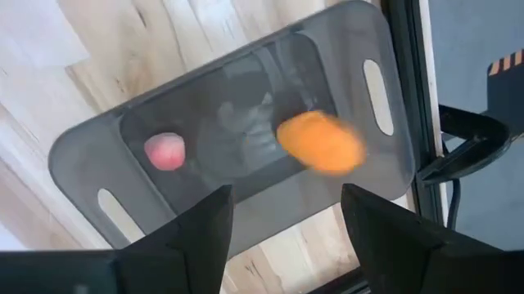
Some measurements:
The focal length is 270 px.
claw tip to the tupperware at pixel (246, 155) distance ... 5.4in
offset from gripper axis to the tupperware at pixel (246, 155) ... left: 1.0in, then down: 1.4in
